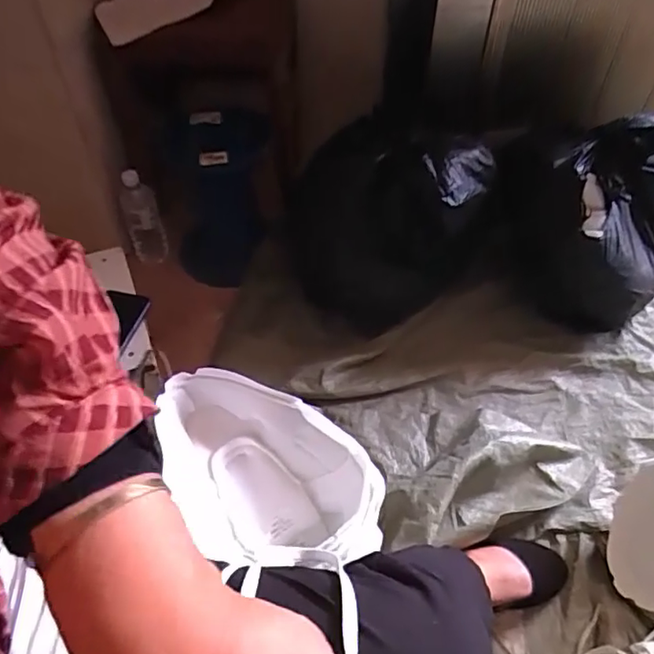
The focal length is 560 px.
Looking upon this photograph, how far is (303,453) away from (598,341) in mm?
722

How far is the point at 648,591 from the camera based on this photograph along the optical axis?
29.70 inches

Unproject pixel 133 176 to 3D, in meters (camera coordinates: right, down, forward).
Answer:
(-0.364, -0.282, 1.036)

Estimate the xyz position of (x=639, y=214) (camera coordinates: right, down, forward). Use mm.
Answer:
(561, -201, 1016)

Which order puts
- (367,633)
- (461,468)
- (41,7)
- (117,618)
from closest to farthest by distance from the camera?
(117,618), (367,633), (461,468), (41,7)

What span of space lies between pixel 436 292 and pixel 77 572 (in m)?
0.92

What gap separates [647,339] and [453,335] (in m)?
0.36

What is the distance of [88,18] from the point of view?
942 millimetres

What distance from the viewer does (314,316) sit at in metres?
1.09

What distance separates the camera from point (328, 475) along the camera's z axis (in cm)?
56.3

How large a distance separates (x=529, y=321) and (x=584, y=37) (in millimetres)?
580

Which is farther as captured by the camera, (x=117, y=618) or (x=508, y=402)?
(x=508, y=402)

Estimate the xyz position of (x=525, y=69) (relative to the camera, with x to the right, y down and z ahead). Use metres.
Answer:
(0.414, -0.537, 1.175)

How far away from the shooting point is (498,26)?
118.4 centimetres

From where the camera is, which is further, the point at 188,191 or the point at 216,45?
the point at 188,191

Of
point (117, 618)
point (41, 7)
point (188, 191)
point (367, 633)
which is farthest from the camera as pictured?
point (188, 191)

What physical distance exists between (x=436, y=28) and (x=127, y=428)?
4.039 feet

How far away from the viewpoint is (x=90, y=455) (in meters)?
0.23

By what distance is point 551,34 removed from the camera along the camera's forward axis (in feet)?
3.83

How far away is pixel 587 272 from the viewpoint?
0.98 m

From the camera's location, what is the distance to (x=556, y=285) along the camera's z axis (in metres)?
1.01

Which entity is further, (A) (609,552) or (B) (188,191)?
(B) (188,191)

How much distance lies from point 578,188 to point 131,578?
960 millimetres
